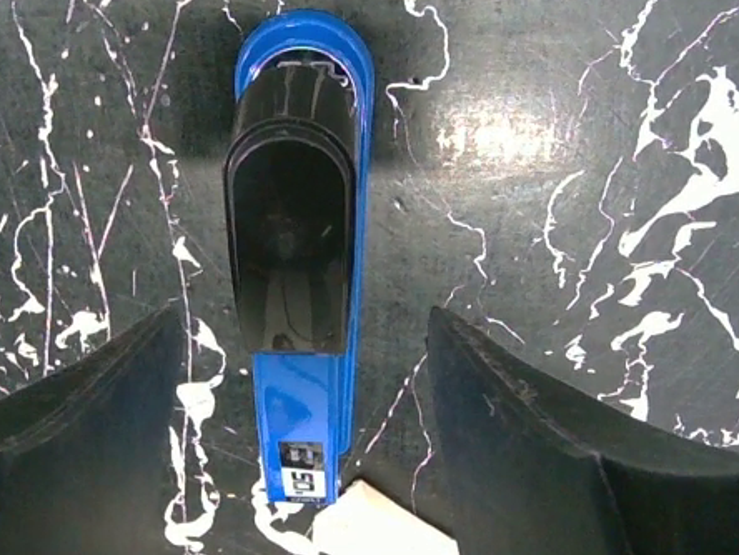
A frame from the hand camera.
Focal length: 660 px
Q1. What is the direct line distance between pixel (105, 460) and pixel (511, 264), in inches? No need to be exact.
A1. Roughly 6 in in a straight line.

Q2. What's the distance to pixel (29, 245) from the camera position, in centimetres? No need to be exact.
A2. It's roughly 20 cm from the lens.

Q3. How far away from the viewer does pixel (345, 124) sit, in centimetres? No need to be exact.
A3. I'd estimate 13 cm.

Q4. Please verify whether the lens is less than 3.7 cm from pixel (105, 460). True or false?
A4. false

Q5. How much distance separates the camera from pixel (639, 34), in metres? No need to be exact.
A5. Somewhere near 0.17 m.

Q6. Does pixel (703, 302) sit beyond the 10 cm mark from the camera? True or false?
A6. true

